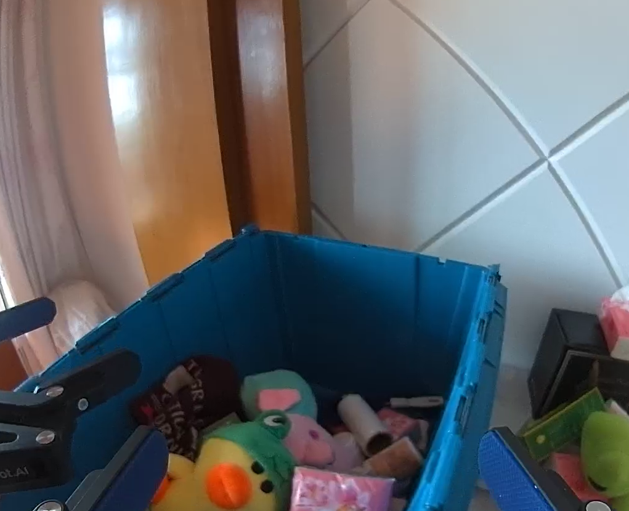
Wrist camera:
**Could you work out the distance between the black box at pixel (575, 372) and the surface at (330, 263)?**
45.9cm.

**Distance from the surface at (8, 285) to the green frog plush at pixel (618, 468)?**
150.8cm.

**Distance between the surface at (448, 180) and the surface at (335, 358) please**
38.5cm.

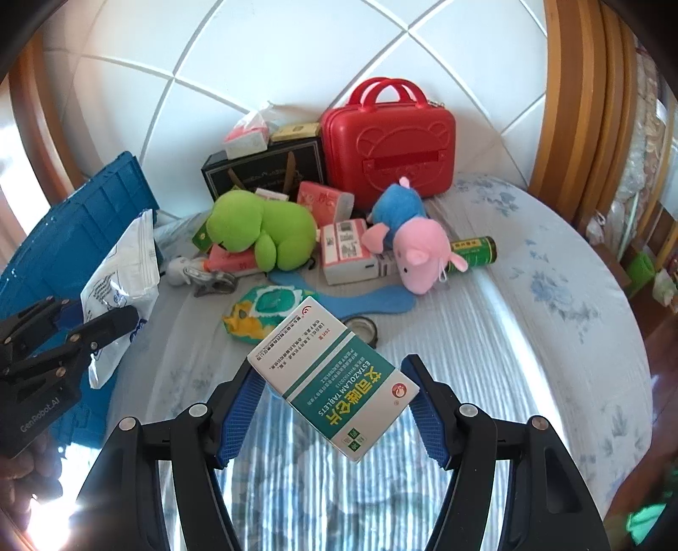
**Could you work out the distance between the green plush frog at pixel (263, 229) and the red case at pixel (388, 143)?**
30.1cm.

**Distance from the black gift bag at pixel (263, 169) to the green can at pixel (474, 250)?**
46.5cm.

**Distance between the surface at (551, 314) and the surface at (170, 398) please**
67.0cm.

